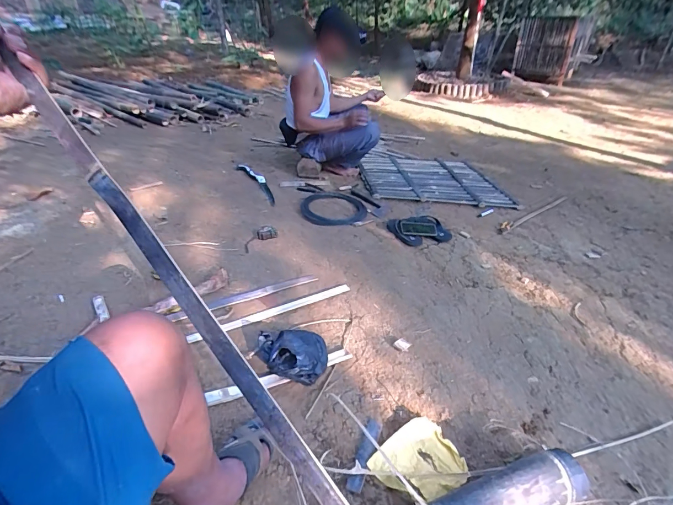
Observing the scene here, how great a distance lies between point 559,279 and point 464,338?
63.7cm

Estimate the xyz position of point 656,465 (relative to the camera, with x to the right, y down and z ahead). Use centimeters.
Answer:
(72.9, 48.5, 82.2)

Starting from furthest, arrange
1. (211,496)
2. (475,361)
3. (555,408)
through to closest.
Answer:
(475,361) → (555,408) → (211,496)

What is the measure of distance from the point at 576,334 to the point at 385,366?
66.8 centimetres

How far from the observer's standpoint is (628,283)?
4.878 feet

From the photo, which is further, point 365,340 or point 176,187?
point 176,187

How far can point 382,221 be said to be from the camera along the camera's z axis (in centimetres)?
179.5

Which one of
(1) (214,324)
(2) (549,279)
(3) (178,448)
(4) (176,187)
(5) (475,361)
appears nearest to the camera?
(1) (214,324)

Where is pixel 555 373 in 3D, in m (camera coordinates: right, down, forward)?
(0.625, 0.345, 1.028)

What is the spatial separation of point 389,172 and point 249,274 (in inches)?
51.92

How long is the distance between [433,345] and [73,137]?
999 millimetres

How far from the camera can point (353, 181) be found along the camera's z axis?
7.440 ft

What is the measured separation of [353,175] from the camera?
2.286 metres

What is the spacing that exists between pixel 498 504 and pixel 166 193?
2048mm

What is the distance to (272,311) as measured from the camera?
119.3cm

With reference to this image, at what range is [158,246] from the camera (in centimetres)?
39.3

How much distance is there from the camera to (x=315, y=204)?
74.16 inches

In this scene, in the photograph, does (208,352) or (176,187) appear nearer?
(208,352)

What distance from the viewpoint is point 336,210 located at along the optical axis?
6.179 ft

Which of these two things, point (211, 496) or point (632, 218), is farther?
point (632, 218)

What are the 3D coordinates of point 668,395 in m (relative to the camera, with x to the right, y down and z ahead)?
(0.914, 0.393, 0.993)

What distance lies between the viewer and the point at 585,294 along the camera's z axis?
139.2 centimetres

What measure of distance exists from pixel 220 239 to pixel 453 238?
1.049 m
